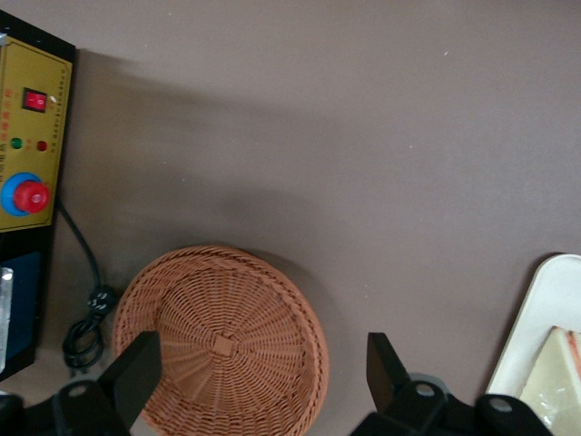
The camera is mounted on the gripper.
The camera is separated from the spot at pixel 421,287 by 44.6cm.
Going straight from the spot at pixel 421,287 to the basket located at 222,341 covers 27.6cm.
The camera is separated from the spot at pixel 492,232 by 42.3cm.
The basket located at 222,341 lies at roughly 48.5cm from the camera.
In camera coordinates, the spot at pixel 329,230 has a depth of 45.8cm.
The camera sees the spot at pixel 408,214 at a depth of 43.8cm.
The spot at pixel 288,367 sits 47.7cm from the camera.
